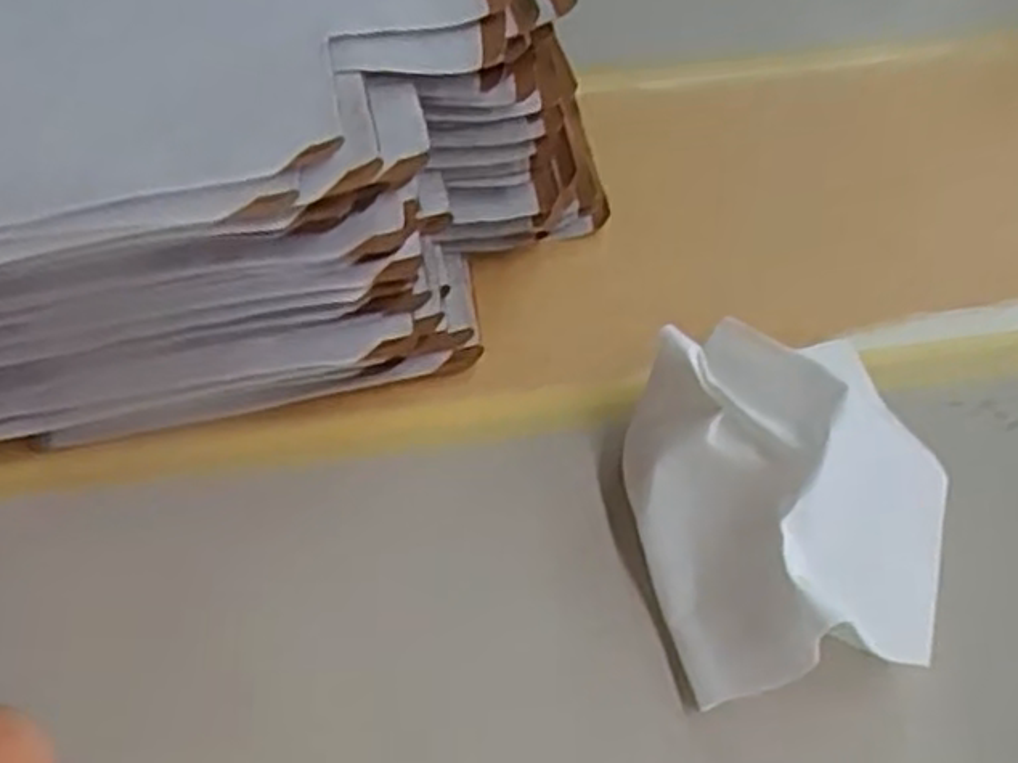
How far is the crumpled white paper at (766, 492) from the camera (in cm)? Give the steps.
Edge pixels: (728, 320), (728, 703)
Real size ≈ 10.3 cm
Size in pixels = 703 − 320 = 383 px
Focal length ≈ 1050 px
Distance from the camera = focal length × real size ÷ size in pixels = 1050 × 10.3 ÷ 383 = 28.2 cm
